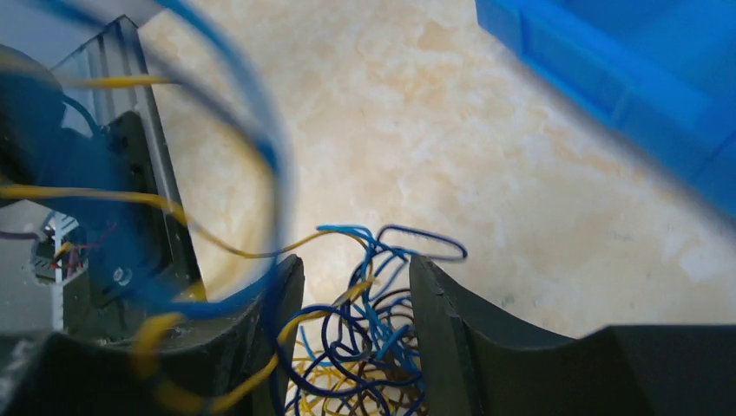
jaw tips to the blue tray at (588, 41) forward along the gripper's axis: 9 cm
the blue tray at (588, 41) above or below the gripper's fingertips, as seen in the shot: above
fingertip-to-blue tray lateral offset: 11 cm to the right
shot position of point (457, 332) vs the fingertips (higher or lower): lower
